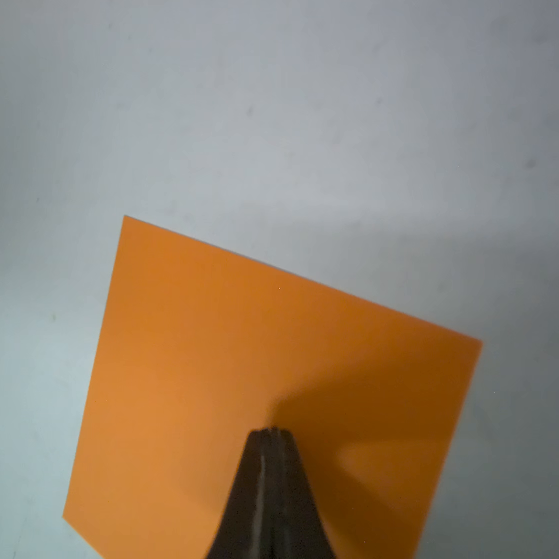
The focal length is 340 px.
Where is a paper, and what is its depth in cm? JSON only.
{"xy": [235, 348], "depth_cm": 10.1}
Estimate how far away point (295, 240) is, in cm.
9.3
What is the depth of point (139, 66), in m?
0.116
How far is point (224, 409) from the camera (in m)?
0.103
